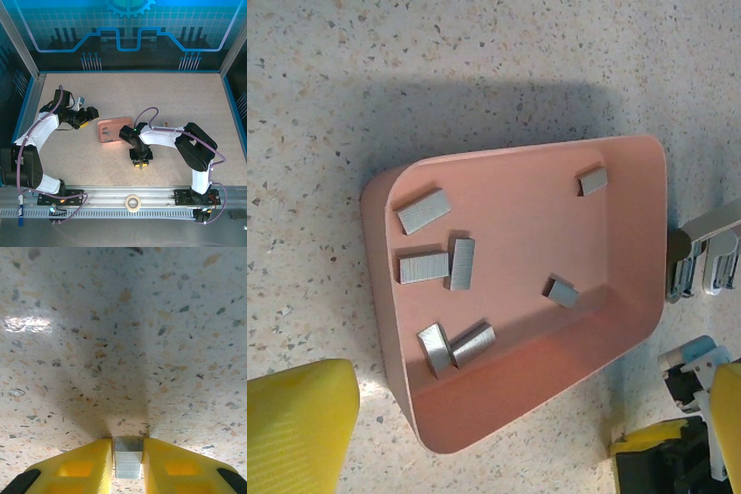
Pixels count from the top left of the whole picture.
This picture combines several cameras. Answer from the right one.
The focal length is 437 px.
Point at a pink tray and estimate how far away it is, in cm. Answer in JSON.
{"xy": [638, 236], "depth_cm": 28.8}
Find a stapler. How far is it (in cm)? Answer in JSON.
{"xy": [716, 250], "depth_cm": 40.3}
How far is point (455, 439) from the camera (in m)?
0.197
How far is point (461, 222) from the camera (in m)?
0.226
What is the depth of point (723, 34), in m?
0.376
